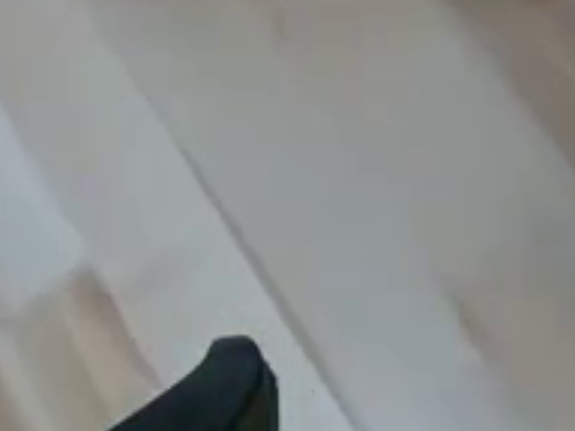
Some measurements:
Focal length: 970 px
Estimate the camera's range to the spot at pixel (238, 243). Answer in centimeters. 30.0 cm
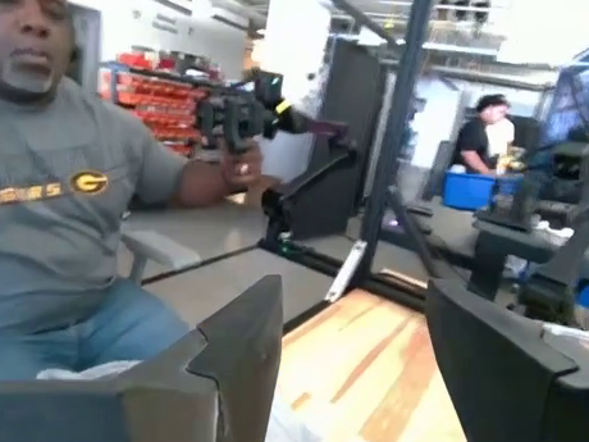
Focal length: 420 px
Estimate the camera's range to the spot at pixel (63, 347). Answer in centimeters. 88.1 cm
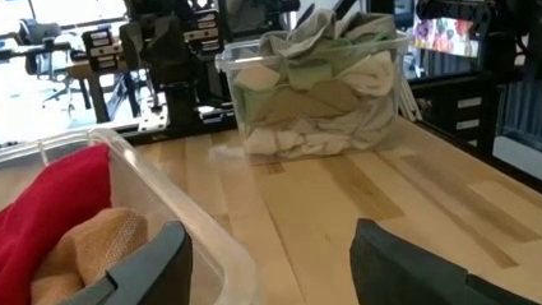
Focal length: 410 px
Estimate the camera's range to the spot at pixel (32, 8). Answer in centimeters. 344.5 cm
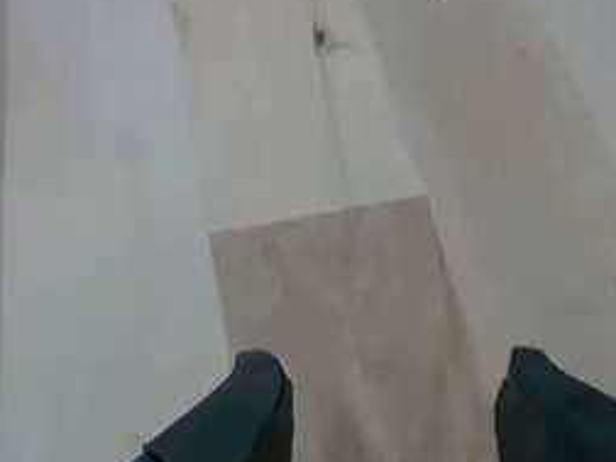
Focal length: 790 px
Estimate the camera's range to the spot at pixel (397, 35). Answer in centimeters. 19.4 cm
